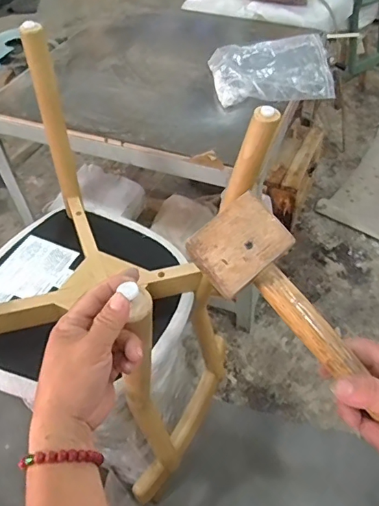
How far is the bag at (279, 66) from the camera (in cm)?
130.1
